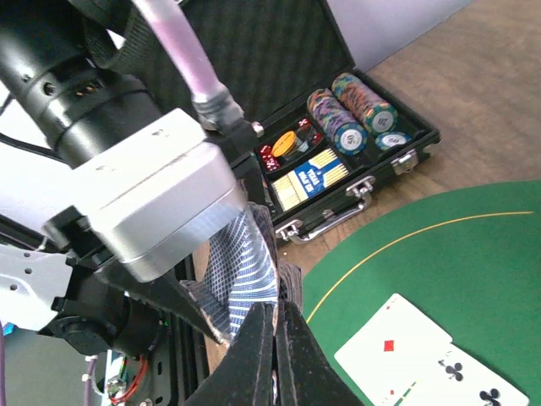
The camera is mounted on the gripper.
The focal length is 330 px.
Determine whether point (151,359) is located at a distance greater than 200mm from the camera. Reply YES or NO.
YES

What's the camera depth reading for the top card near (248,264)?
130mm

Is it point (500,353) or the boxed deck near (314,176) that's farther from the camera?
the boxed deck near (314,176)

Camera-to-point (17,329) range?
611mm

does point (491,234) sit closer to the lens than point (229,175) does
Reply YES or NO.
NO

How far into the scene is point (301,103), counting from the camera?
505mm

